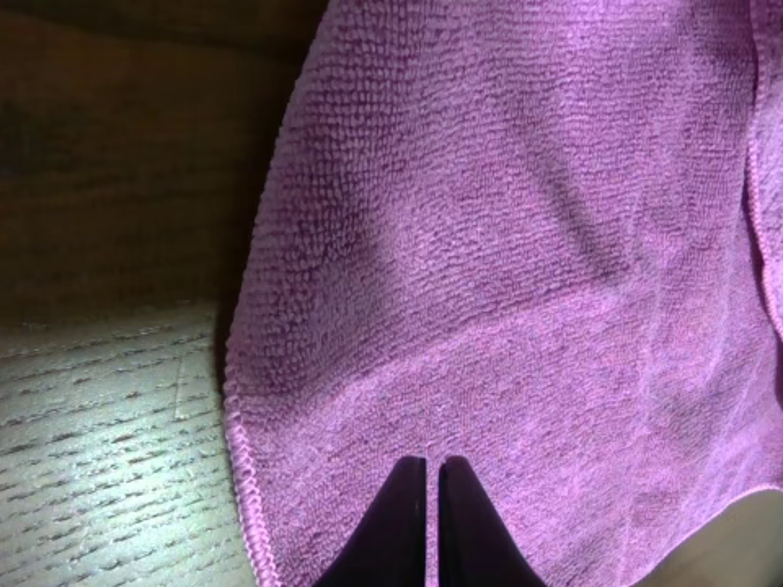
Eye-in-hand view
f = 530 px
Query: How far forward, along the gripper's axis, is the soft lilac cloth at (530, 302) from the tips of the jaws?
Result: 5.8 centimeters
Query: The gripper needs to line up with the soft lilac cloth at (530, 302); what side-to-side move does that take?
Result: 2.9 centimeters to the right
